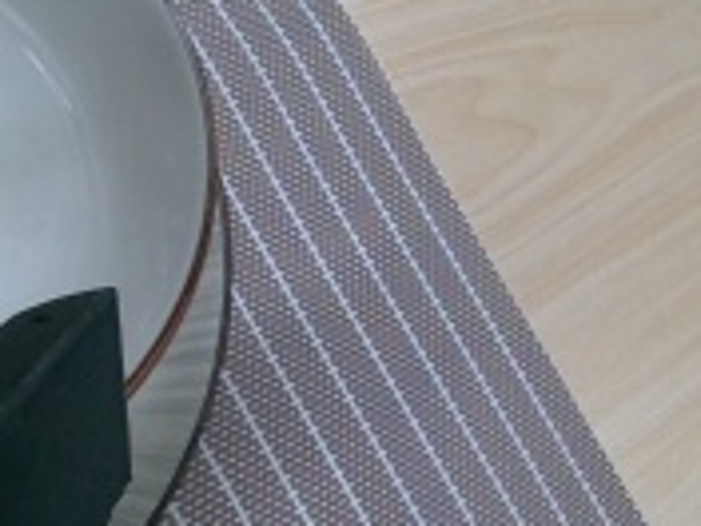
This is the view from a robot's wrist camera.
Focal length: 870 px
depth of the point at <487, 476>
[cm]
~22.5 cm

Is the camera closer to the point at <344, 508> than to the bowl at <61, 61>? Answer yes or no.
no

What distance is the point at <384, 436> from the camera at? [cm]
~21.6 cm

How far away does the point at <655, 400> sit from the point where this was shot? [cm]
~26.2 cm

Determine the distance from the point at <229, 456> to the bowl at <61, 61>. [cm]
~9.3 cm

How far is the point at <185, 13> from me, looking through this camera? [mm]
~232 mm

